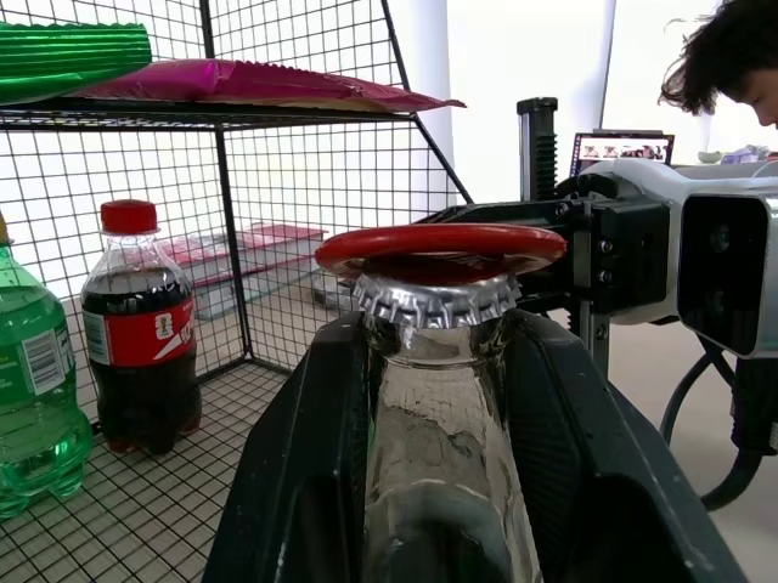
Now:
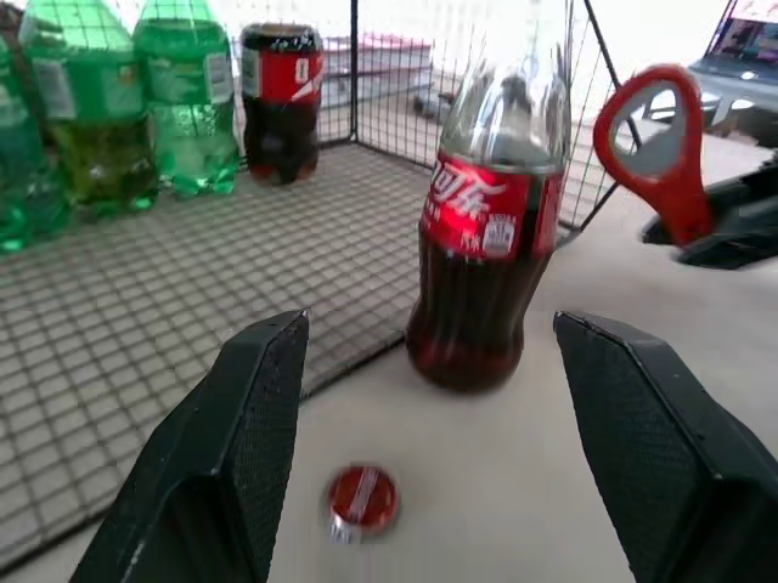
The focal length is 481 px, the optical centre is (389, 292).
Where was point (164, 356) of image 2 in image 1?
out of view
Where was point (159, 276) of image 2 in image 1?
out of view
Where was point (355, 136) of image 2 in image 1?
[250, 353]
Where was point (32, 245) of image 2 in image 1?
out of view
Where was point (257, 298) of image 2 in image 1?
out of view
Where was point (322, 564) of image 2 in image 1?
out of view
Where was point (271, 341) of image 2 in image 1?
on the gripper
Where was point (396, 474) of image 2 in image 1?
out of view
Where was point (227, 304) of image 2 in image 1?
out of view
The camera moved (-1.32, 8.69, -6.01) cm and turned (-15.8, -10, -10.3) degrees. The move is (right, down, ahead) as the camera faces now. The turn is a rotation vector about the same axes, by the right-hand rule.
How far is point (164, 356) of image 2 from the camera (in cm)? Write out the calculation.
In image 1: out of view, so can't triangulate
Depth ≈ 23.0 cm
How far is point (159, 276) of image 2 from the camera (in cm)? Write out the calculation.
In image 1: out of view, so can't triangulate
Depth ≈ 28.3 cm
